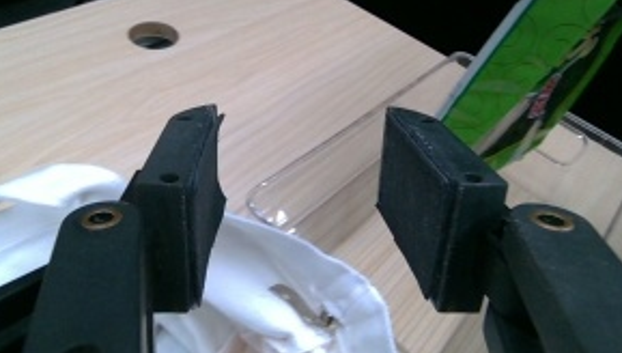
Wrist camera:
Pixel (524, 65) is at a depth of 14.5 cm.
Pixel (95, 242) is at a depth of 6.6 cm.
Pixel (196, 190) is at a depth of 8.0 cm.
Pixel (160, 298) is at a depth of 8.3 cm.
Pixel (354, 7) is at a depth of 57.0 cm.
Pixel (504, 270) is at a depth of 7.9 cm.
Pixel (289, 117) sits 41.0 cm from the camera.
